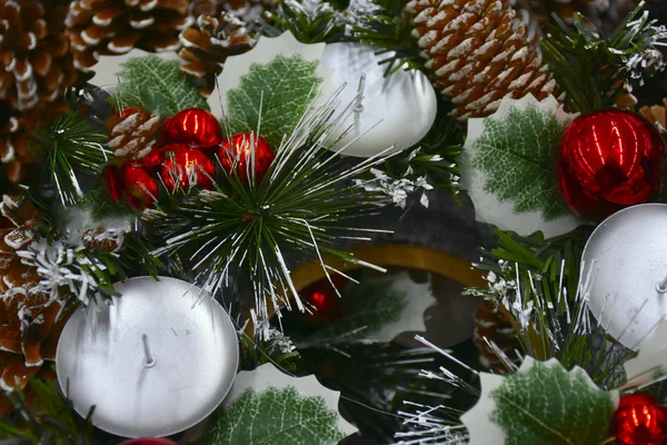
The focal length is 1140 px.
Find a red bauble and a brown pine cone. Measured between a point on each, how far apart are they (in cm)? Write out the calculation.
Red bauble: pixel (609, 162), depth ~ 42.7 cm
Brown pine cone: pixel (211, 47), depth ~ 47.1 cm
Difference in the image plane ~ 16.2 cm
Depth difference = 47.1 - 42.7 = 4.4 cm
Total distance = sqrt(difference in the image plane**2 + depth difference**2) = sqrt(16.2**2 + 4.4**2) = 16.8 cm
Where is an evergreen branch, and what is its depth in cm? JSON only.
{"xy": [269, 216], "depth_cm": 42.7}
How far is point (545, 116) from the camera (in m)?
0.453
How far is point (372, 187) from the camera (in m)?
0.444
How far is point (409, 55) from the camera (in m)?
0.461
